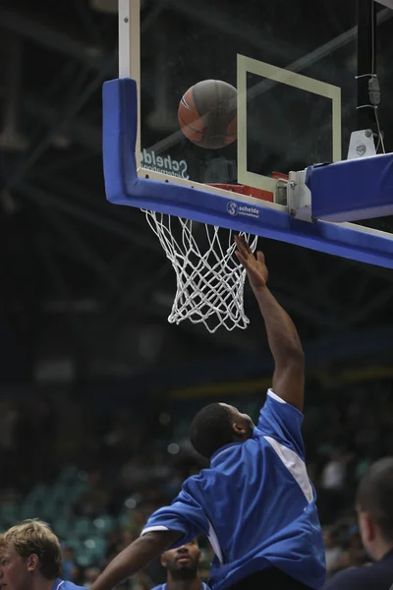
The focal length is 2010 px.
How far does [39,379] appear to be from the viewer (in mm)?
29187

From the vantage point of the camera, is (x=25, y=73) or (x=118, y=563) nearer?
(x=118, y=563)

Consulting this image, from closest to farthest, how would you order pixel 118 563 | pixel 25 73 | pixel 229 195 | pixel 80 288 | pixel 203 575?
pixel 118 563 → pixel 229 195 → pixel 203 575 → pixel 25 73 → pixel 80 288

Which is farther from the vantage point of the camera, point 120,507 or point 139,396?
point 139,396

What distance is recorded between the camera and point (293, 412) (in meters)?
7.35

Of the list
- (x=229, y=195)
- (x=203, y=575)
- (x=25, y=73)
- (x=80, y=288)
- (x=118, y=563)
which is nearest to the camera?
(x=118, y=563)

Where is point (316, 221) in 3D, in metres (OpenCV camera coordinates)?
(0.54, -0.33, 9.07)

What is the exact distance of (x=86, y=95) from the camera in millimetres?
22000

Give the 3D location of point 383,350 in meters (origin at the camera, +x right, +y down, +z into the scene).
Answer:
(2.31, 0.69, 24.89)

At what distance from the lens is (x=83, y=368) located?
96.9 feet

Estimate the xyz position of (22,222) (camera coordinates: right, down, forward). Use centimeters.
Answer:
(-224, -93, 2584)

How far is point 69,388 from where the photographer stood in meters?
29.2

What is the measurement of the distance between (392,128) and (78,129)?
1383cm

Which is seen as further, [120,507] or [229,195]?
[120,507]

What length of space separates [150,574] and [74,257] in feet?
27.4

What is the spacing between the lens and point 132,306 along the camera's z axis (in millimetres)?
27578

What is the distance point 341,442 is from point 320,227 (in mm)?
14230

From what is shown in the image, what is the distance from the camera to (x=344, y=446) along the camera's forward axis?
22891 millimetres

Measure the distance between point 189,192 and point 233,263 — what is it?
124 cm

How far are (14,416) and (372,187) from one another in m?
19.4

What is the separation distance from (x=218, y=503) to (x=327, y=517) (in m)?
13.8

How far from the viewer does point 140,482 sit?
2489 cm

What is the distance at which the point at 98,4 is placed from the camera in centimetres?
2072
